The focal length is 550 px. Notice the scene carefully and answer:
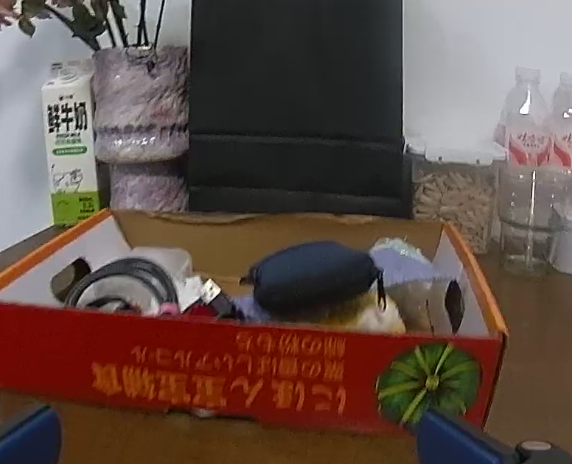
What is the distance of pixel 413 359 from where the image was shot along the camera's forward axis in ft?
0.932

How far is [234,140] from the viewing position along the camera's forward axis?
0.647 metres

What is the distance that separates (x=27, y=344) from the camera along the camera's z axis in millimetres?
317

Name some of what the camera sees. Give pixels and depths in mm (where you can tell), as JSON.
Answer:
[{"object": "coiled grey cable", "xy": [122, 283]}, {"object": "seed jar", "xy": [454, 191], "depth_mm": 608}, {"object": "glass", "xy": [528, 221]}, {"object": "dark blue pouch", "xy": [314, 276], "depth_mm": 301}]

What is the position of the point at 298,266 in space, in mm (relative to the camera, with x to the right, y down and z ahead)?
(8, 20, 322)

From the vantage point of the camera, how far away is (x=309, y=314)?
0.313 meters

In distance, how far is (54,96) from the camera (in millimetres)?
692

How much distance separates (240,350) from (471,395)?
0.133 m

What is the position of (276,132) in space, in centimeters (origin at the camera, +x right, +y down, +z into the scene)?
(-1.0, -11.6, 63.4)

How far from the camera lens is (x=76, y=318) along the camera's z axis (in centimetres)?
30.3

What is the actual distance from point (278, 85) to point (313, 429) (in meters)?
0.423

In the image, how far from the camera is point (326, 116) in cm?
61.4

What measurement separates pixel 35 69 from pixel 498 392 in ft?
2.655

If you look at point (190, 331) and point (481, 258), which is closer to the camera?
point (190, 331)

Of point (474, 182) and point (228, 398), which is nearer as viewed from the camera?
point (228, 398)

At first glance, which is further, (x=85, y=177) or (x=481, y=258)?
(x=85, y=177)

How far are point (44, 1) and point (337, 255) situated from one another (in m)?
0.588

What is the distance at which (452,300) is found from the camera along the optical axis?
0.402m
